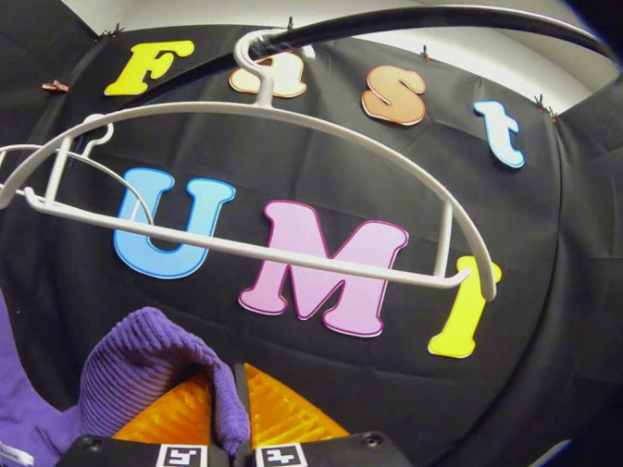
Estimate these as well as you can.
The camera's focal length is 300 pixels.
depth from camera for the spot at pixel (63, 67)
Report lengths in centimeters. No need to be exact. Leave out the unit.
67
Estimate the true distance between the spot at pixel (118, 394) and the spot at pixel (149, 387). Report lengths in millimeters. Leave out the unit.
19
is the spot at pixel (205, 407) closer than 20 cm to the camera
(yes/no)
yes
